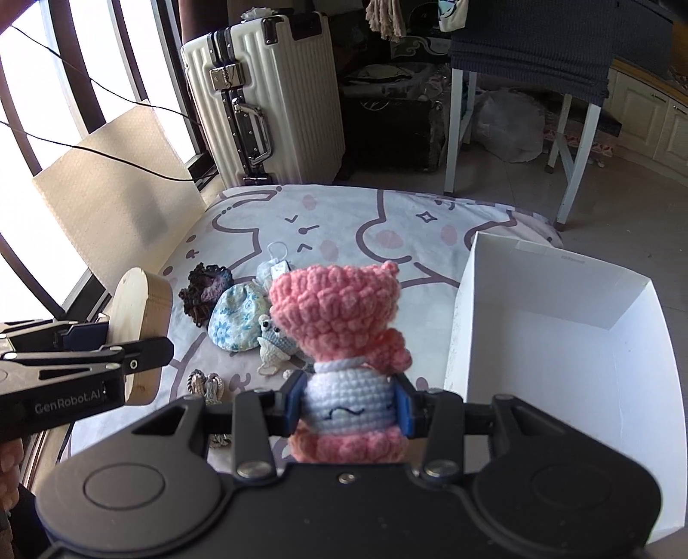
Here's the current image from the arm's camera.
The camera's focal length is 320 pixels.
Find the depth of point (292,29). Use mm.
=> 451 millimetres
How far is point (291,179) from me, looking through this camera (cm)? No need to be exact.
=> 66 centimetres
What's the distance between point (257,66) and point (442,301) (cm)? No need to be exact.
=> 52 centimetres
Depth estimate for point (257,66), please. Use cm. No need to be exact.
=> 46 centimetres
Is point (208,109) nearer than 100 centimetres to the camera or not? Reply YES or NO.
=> YES
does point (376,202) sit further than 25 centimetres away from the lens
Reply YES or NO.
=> YES
